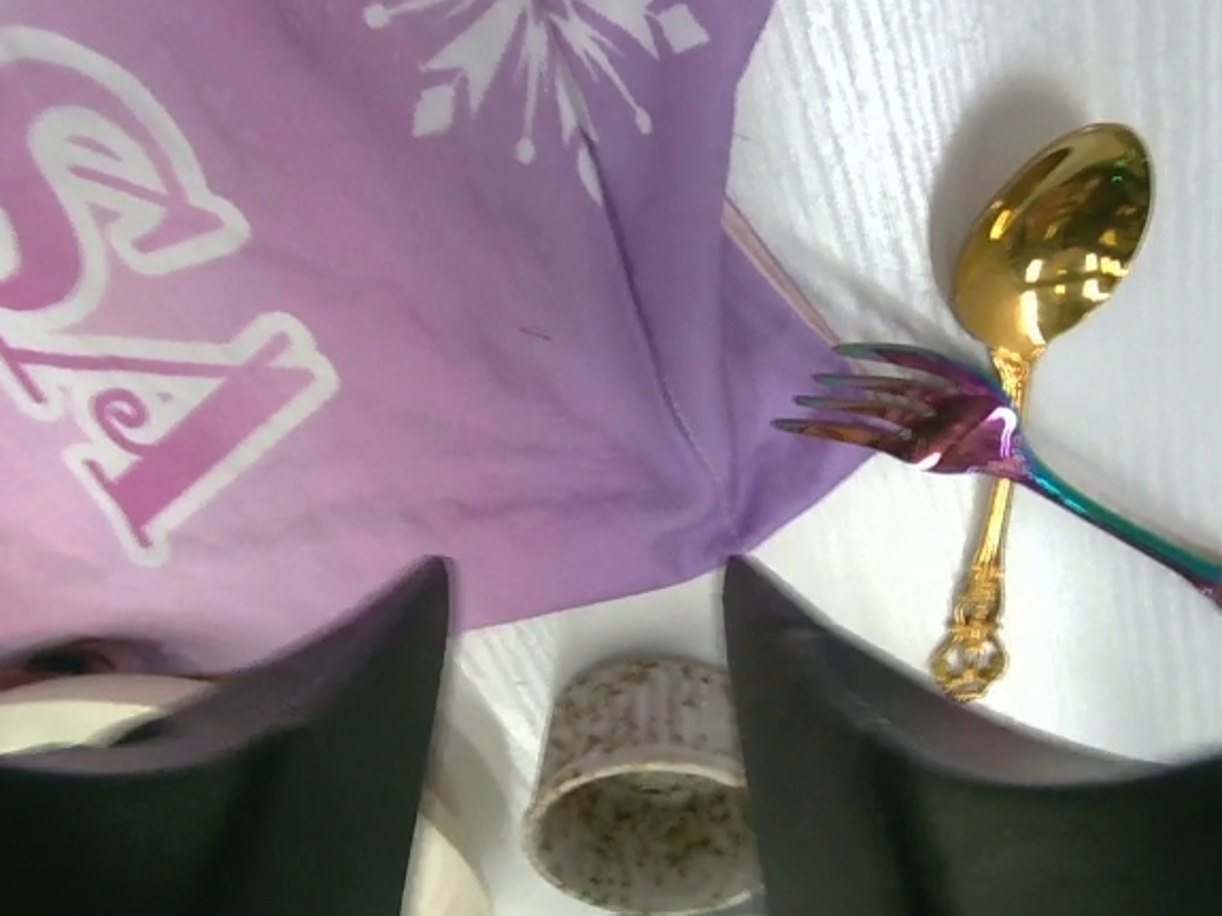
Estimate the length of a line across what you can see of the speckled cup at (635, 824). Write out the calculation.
Actual size ≈ 7.7 cm
Edges: (609, 663), (650, 915)
Size in pixels = √((650 − 609)² + (915 − 663)²) = 255 px
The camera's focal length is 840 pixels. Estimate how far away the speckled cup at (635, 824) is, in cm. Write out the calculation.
Depth = focal length × actual size ÷ size in pixels = 840 × 7.7 ÷ 255 = 25.4 cm
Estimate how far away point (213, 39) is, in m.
0.15
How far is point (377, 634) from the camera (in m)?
0.10
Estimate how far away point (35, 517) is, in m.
0.21
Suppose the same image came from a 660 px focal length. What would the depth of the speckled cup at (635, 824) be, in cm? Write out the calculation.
Depth = focal length × actual size ÷ size in pixels = 660 × 7.7 ÷ 255 = 19.9 cm
